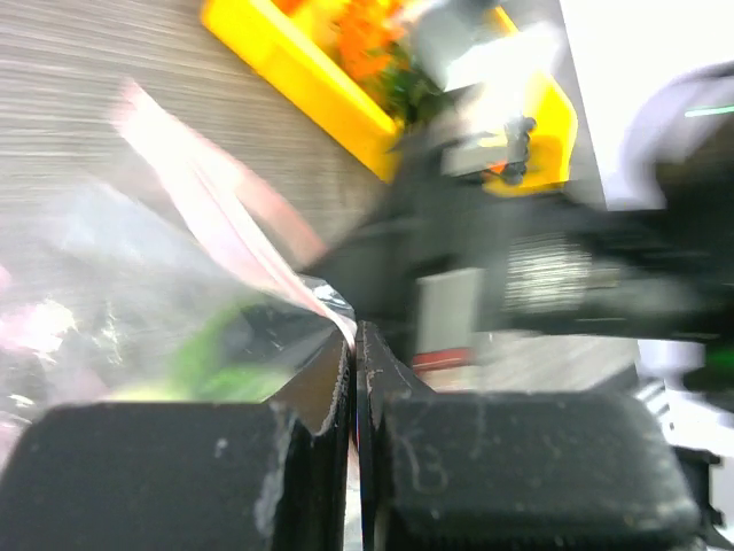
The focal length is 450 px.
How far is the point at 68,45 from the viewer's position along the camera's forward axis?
25.6 cm

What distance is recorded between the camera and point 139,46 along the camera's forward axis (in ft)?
0.92

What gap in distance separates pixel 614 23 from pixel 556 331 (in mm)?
746

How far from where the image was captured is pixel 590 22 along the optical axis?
72.6 cm

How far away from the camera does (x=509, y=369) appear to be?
46.0cm

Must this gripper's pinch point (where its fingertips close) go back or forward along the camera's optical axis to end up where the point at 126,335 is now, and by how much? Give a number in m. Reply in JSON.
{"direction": "forward", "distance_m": 0.097}

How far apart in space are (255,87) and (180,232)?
13.0 cm

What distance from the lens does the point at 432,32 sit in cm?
16.7

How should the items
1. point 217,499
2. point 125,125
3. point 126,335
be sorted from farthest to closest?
point 125,125 > point 126,335 > point 217,499

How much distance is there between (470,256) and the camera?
0.502 ft

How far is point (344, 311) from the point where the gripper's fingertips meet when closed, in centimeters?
2.2

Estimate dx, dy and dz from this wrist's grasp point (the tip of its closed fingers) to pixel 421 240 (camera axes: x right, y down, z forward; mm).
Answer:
(22, -31, 10)

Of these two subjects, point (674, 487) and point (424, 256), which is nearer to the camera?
point (674, 487)

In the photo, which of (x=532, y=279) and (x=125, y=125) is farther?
(x=125, y=125)

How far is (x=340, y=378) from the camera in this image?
0.321 ft

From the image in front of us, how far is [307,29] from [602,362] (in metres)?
0.53

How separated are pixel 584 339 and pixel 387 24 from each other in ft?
1.47

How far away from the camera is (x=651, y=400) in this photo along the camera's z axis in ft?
2.20

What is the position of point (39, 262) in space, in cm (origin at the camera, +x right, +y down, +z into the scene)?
(-17.0, -0.8, 23.0)

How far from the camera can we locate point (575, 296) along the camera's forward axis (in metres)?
0.16

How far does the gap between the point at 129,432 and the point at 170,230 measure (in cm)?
26.2

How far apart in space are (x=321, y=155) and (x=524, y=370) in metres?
0.31

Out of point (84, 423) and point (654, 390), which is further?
point (654, 390)

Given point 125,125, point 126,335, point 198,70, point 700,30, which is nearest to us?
point 126,335

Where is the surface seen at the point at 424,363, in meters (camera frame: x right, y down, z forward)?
(0.020, 0.030, 0.159)

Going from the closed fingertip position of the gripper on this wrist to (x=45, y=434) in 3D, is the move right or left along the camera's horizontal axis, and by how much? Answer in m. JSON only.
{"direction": "left", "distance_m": 0.020}

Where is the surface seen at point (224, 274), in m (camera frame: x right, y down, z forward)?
(-0.088, -0.002, 0.276)
